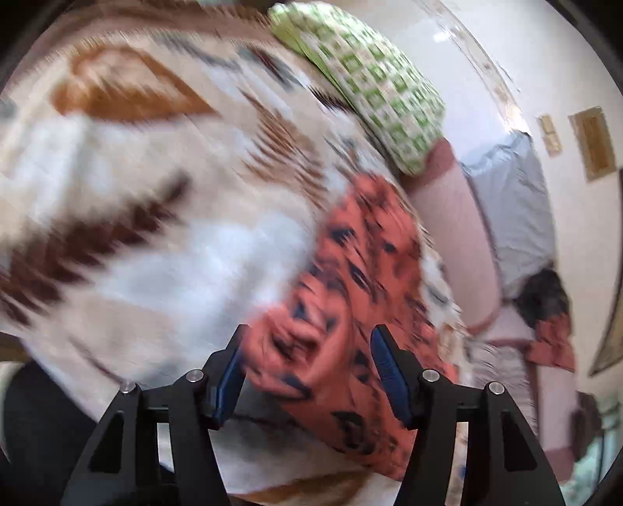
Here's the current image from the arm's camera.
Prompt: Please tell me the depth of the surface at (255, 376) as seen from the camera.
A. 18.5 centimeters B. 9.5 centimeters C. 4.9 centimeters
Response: B

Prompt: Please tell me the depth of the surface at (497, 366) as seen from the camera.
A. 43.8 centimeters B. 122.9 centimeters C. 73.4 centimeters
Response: C

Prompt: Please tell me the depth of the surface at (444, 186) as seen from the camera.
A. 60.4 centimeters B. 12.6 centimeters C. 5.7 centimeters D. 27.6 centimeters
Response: A

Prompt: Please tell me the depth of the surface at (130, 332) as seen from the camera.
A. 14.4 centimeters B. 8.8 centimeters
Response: B

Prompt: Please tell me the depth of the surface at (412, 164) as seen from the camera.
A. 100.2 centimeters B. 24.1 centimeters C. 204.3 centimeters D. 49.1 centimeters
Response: D

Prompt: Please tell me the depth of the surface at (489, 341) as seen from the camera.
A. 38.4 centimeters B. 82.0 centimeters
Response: B

